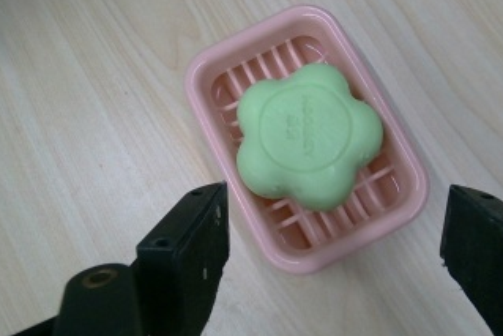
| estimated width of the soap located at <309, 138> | 2.4 in |
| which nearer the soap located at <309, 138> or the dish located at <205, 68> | The soap |
